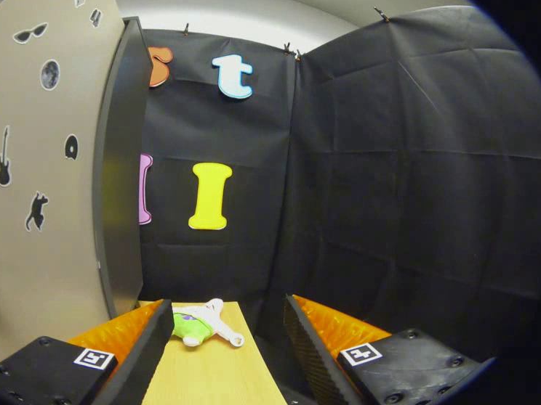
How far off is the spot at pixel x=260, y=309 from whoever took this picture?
41.3 inches
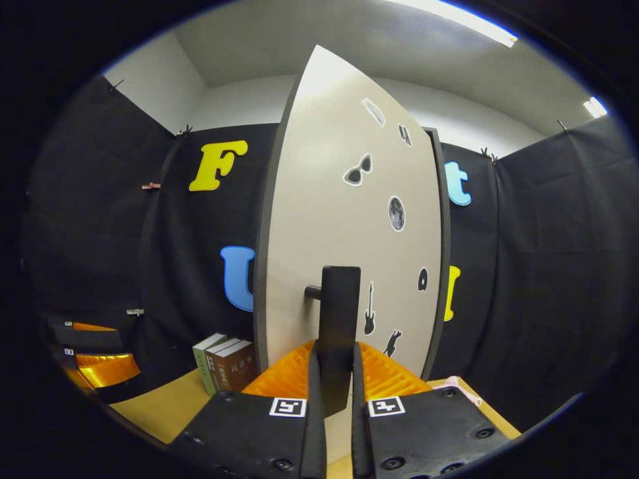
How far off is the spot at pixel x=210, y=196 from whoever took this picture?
31.2 inches
